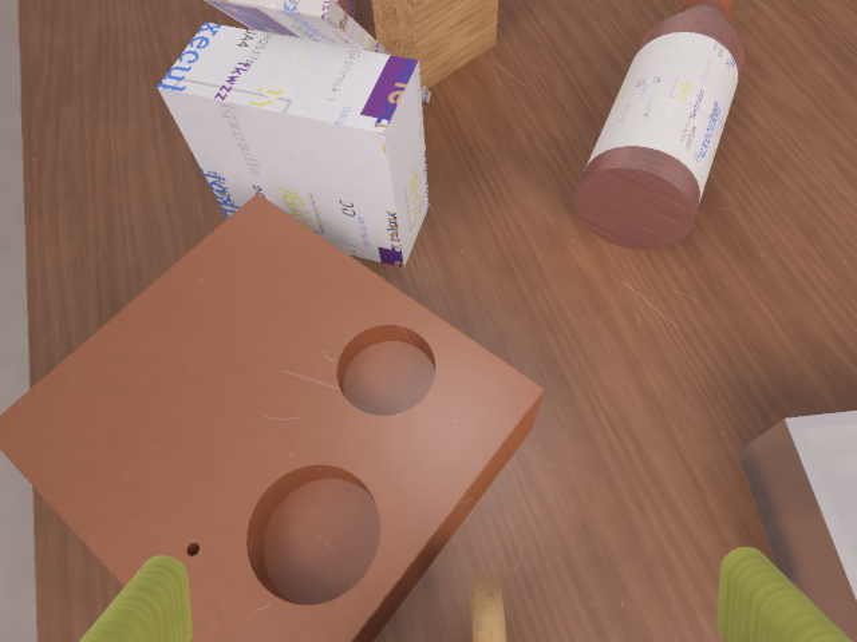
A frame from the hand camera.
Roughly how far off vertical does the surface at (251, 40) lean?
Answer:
90°
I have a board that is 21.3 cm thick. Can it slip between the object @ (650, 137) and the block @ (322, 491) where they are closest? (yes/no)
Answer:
no
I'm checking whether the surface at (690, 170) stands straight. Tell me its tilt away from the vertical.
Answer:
50°
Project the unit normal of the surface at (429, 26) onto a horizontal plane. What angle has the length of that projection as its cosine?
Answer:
0°
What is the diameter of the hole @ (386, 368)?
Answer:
4.0 cm
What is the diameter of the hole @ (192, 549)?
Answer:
0.5 cm
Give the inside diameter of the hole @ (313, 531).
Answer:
4.8 cm
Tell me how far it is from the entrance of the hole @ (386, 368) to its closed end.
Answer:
1.5 cm
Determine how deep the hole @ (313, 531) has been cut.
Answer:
2.1 cm
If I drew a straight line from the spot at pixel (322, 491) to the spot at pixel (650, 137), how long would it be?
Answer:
22.1 cm
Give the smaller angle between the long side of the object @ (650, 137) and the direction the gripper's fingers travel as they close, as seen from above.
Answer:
65°
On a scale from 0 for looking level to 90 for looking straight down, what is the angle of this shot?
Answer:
62°
